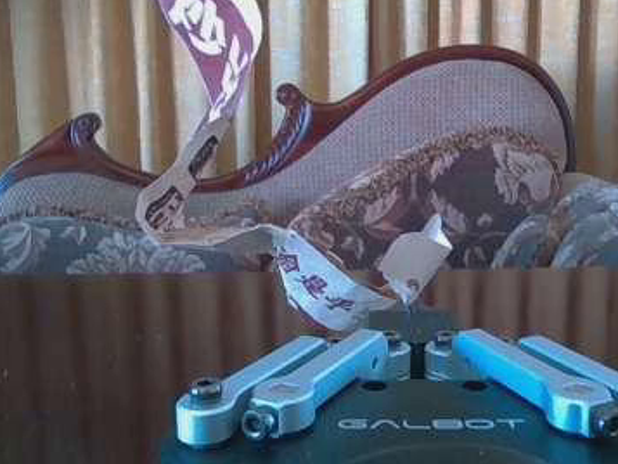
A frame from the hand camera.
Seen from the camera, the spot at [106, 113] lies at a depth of 2.42 meters.
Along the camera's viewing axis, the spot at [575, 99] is 2.36 meters out.
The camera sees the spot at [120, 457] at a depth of 0.42 meters.
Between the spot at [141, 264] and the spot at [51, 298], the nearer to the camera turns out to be the spot at [51, 298].
